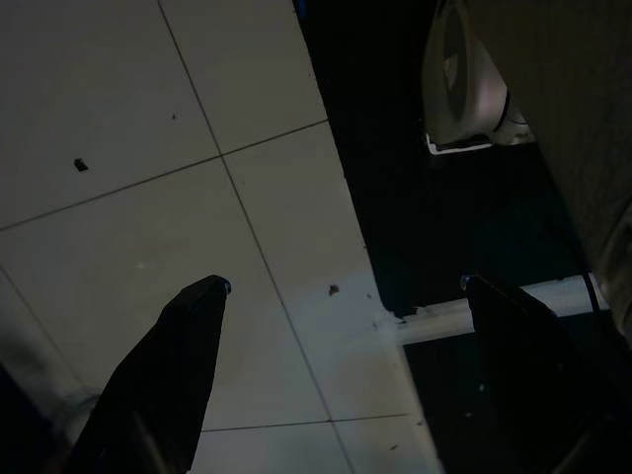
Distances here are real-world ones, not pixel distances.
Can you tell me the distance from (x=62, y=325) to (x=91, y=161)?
37.5 cm

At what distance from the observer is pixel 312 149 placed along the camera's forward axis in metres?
0.58

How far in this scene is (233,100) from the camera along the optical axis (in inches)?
22.62

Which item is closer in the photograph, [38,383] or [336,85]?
[336,85]

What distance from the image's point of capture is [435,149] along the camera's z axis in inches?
20.84

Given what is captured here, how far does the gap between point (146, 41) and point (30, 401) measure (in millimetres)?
821

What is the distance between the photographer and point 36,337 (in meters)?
0.82

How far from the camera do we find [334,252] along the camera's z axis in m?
0.63

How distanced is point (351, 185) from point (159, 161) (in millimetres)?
304

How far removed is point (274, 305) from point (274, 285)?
40mm

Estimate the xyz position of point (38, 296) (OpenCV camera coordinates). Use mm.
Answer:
(-571, 125, 795)

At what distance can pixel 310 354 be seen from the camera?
2.384 feet

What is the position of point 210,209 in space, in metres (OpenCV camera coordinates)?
(-0.178, -0.040, 0.642)

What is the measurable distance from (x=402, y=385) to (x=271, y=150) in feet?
1.57

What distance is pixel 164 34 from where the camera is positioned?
1.823 feet

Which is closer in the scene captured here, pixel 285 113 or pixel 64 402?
pixel 285 113

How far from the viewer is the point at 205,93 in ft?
1.90

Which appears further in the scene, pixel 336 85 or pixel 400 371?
pixel 400 371

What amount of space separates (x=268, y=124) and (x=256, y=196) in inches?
4.33

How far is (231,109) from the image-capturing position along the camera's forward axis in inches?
22.84

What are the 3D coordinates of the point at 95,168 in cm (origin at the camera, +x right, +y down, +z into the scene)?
(-37.2, -10.9, 65.1)
